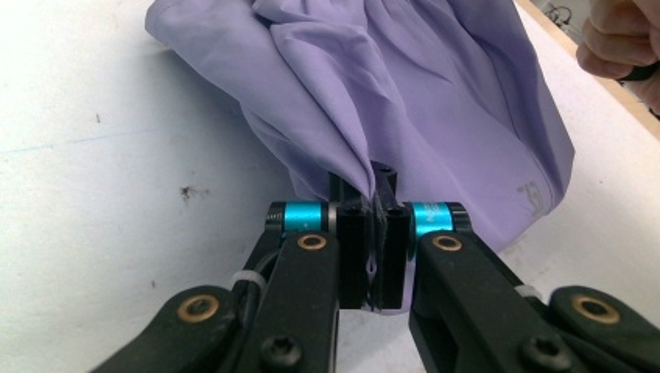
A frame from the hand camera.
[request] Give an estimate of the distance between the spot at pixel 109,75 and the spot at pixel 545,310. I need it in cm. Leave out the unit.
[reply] 21.4
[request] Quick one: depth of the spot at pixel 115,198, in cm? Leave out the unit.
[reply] 14.8
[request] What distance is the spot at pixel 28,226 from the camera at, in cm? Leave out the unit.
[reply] 13.1
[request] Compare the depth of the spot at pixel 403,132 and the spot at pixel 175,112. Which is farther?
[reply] spot at pixel 175,112
